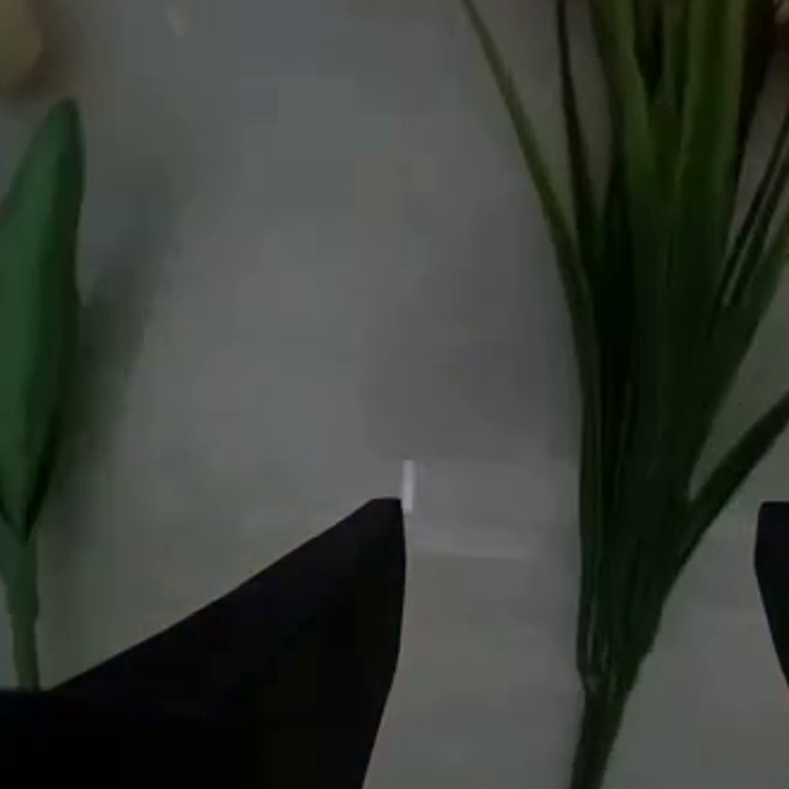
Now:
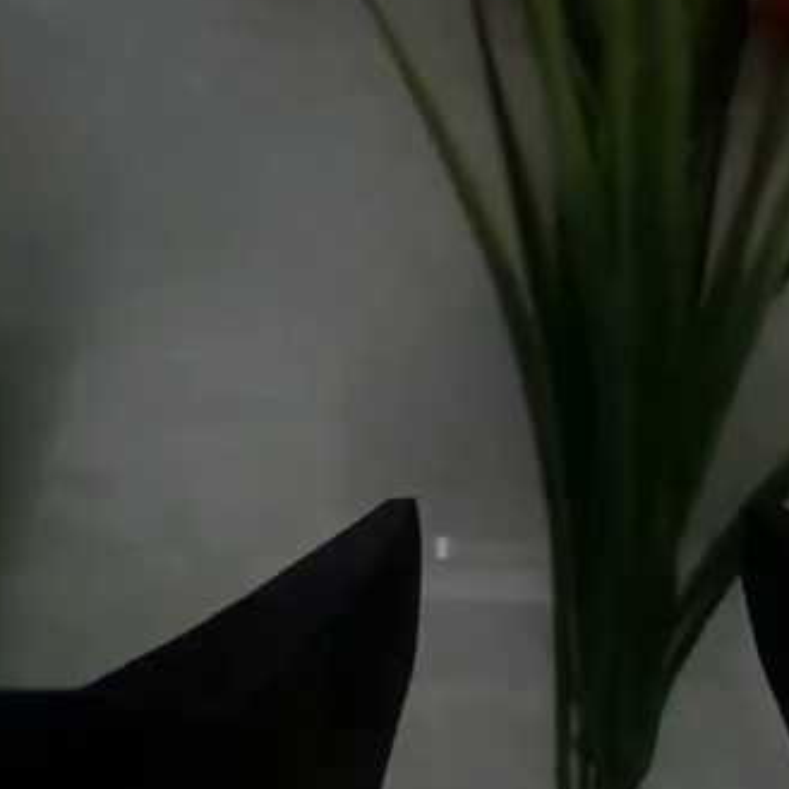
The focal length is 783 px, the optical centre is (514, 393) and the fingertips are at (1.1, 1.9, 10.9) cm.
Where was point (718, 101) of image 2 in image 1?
[748, 111]
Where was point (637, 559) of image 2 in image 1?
[662, 459]
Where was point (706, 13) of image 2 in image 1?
[748, 42]
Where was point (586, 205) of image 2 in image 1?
[644, 189]
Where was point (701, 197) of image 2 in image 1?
[731, 186]
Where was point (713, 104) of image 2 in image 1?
[742, 107]
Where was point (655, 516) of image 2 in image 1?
[684, 425]
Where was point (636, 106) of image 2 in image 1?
[695, 116]
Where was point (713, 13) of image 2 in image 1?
[752, 41]
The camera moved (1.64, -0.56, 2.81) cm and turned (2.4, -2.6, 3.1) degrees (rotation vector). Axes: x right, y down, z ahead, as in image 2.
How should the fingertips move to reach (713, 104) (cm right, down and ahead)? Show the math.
In image 1: (742, 107)
Lens distortion: small
With the camera's turn undone = (742, 107) rotated by (-2.4, 2.6, -3.1) degrees = (762, 127)
Disparity in x = 762 - 713 = 49 px
Pixels from centre = 762 - 514 = 248 px
Depth = (focal length × move right - pixels from centre × move ahead) / disparity = (783 × 1.64 - 248 × 2.81) / 49 = (1284.12 - 696.88) / 49 = 587.24 / 49 = 12.0 cm
Right of the camera = (x - centre x) × depth / focal length = (713 - 514) × 12.0 / 783 = 3.0 cm
Down from the camera = (y - centre y) × depth / focal length = (104 - 393) × 12.0 / 783 = -4.4 cm
Offset = (right, down, depth) - fingertips = (3.0, -4.4, 12.0) - (1.1, 1.9, 10.9) = (1.9, -6.3, 1.1) cm
Between the fingers? no
